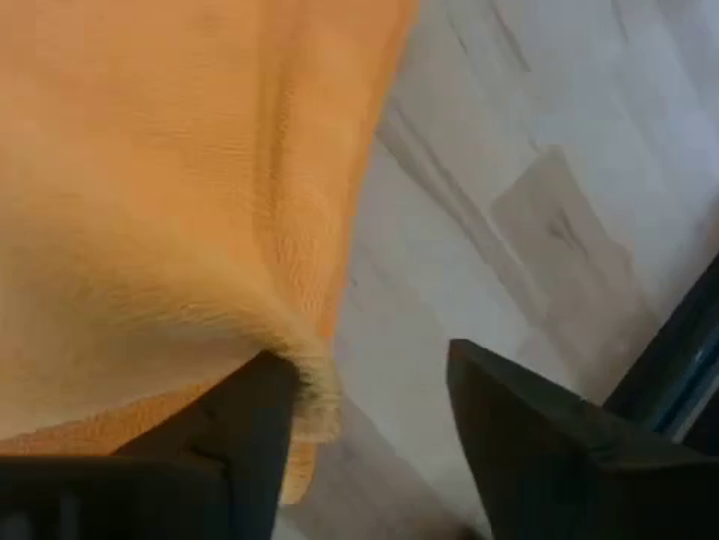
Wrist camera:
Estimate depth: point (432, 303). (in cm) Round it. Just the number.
18
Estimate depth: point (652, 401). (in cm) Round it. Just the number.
22
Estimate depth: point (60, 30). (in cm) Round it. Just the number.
12
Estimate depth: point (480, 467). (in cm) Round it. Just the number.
9
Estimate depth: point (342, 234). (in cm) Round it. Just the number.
16
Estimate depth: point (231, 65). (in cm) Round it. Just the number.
14
